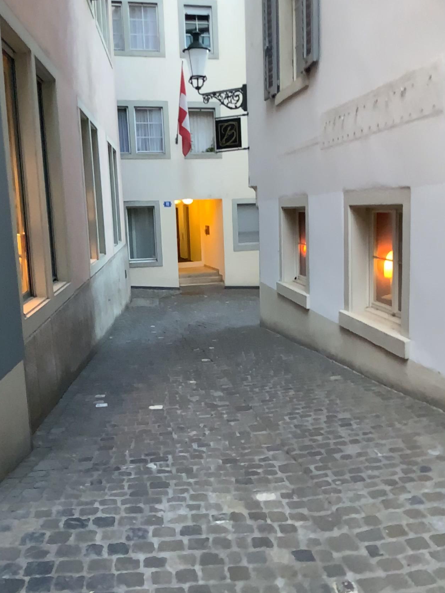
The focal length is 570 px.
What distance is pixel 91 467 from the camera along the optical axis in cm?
314

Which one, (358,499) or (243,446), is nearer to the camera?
(358,499)

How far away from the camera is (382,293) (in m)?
4.83

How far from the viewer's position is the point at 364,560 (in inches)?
87.3

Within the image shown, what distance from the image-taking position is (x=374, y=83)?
14.8ft

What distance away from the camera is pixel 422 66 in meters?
3.83

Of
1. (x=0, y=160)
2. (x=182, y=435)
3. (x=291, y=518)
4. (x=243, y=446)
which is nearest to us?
(x=291, y=518)

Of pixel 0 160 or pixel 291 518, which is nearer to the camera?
pixel 291 518

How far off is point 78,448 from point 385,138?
130 inches

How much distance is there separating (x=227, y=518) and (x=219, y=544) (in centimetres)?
22

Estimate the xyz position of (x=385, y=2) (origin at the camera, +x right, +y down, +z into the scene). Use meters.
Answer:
(1.25, -2.26, 4.26)

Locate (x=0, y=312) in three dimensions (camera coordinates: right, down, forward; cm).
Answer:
(-119, 8, 307)

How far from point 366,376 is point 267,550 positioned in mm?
2908

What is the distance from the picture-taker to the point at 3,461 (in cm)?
297

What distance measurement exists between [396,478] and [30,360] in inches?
98.2

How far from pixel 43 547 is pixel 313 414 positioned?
224 cm

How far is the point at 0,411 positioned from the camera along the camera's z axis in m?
2.97

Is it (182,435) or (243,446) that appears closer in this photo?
(243,446)

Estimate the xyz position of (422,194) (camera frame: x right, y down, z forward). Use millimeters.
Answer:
(1415, -717, 3957)

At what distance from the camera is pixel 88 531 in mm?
2402

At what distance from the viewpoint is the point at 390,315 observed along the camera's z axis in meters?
4.69

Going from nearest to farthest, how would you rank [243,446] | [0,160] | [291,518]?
[291,518] < [0,160] < [243,446]

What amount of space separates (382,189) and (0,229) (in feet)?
9.93
